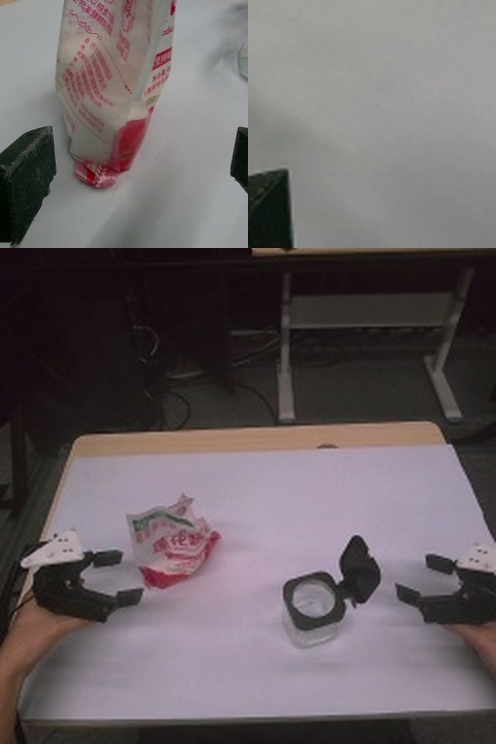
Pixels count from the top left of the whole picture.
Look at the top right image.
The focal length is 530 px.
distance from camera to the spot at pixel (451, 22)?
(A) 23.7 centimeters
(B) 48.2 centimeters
(A)
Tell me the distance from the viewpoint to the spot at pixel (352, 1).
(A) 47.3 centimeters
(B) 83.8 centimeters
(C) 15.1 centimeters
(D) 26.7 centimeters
(D)
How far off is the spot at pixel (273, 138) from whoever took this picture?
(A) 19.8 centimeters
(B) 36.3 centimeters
(A)
